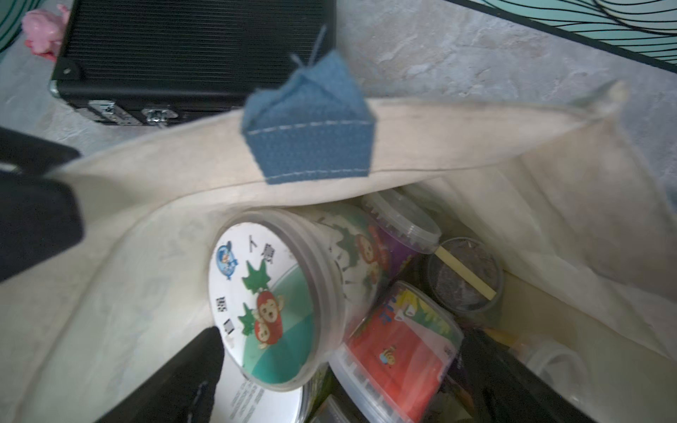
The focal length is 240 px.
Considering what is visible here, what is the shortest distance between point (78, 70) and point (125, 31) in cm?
6.1

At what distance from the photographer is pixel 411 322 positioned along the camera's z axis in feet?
0.508

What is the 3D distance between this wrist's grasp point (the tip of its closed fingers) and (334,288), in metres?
0.025

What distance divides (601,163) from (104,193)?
0.469 ft

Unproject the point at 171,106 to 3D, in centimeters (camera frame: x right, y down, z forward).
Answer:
(-20.0, -11.1, 27.4)

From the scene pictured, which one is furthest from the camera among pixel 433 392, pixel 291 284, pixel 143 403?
pixel 433 392

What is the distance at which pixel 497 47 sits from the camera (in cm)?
36.8

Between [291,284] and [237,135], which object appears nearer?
[237,135]

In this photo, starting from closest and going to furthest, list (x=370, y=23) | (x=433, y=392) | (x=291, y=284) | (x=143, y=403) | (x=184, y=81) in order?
(x=143, y=403) → (x=291, y=284) → (x=433, y=392) → (x=184, y=81) → (x=370, y=23)

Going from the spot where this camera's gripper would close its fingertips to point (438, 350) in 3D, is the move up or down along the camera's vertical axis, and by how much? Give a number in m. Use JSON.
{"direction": "down", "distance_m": 0.034}

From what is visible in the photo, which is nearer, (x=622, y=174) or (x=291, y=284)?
(x=622, y=174)

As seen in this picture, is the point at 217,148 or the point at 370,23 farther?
the point at 370,23

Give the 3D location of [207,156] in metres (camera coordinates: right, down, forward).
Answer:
(-0.044, -0.016, 0.076)

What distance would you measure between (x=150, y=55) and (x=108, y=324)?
282 millimetres

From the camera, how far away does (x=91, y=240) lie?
0.246 feet

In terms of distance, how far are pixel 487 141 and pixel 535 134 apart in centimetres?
1.3

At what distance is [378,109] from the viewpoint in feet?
0.224

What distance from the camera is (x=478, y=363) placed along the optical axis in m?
0.084

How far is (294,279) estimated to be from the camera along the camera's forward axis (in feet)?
0.358

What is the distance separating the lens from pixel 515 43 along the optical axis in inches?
14.65

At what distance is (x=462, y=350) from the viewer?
9.7cm

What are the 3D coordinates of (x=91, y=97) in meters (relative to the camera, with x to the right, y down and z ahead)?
(-0.274, -0.112, 0.256)

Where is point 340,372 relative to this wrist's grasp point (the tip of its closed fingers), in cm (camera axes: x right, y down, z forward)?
(-0.4, 4.4, 5.3)

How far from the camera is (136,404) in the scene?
60 millimetres

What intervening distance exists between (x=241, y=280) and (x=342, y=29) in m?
0.377

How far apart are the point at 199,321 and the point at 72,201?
0.101 m

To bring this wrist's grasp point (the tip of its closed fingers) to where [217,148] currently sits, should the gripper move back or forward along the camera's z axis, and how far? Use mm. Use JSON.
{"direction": "back", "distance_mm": 20}
